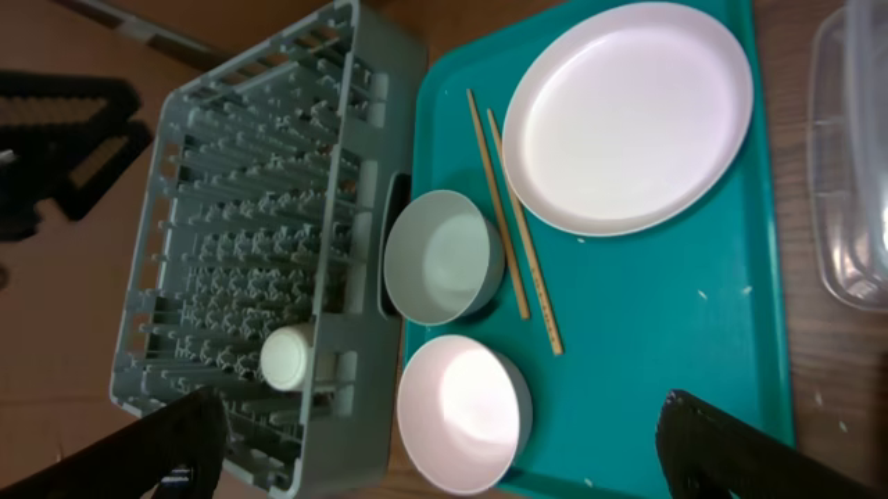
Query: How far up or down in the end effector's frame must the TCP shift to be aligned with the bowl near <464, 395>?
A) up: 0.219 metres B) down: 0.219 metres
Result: B
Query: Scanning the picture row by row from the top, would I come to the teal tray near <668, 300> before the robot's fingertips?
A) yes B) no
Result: A
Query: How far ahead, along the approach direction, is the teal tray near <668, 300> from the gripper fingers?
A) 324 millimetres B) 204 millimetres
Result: B
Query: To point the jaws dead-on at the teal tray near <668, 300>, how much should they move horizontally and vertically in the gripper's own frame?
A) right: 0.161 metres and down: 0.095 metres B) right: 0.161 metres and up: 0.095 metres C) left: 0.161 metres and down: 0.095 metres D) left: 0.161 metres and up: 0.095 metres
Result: A
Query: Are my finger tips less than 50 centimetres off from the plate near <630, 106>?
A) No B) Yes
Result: B
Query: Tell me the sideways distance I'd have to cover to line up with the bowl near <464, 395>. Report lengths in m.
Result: Right: 0.020 metres.
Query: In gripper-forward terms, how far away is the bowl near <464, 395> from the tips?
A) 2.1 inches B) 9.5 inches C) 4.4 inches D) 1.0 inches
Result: B
